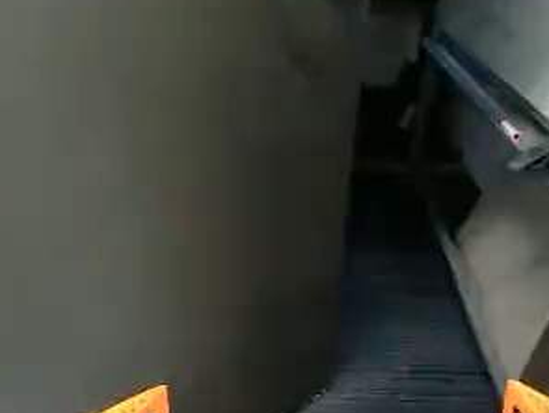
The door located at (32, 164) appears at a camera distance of 1.9 feet.
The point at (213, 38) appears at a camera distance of 2.1 feet.
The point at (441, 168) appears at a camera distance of 7.5 feet.
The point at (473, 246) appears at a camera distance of 5.3 feet.
